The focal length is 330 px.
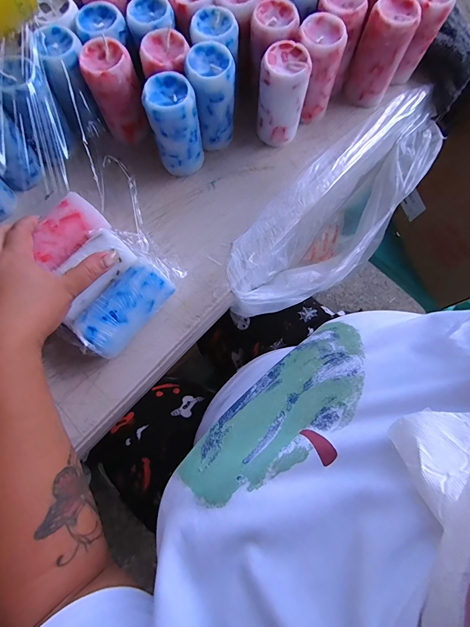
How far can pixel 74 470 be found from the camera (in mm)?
264

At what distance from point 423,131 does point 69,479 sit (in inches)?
22.96

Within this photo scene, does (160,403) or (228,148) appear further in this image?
(160,403)

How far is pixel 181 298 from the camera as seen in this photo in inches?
14.30

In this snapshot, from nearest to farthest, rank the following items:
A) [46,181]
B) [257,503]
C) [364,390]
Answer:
[257,503] < [364,390] < [46,181]

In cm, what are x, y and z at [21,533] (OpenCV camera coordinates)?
(-14.4, 14.8, 22.4)

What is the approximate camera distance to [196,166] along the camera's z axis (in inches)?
15.62

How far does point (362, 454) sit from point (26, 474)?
8.99 inches

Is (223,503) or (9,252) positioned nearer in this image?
(223,503)

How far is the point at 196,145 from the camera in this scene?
1.207 feet

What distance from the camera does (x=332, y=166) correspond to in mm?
404

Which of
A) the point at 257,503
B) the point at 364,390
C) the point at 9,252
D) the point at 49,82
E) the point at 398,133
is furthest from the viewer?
the point at 398,133

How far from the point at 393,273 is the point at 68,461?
710 mm

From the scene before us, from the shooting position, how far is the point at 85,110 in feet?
1.164

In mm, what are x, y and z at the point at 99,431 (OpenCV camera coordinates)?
(-135, 118, 331)

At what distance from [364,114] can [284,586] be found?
0.485 metres

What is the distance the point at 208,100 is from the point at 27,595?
1.413ft

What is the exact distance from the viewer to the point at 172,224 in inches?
15.16

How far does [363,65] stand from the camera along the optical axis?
1.264 feet

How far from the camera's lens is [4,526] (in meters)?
0.221

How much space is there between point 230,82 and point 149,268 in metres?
0.203

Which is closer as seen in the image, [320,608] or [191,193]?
[320,608]

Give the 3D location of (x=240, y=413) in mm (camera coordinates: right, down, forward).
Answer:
(4, 74, 246)
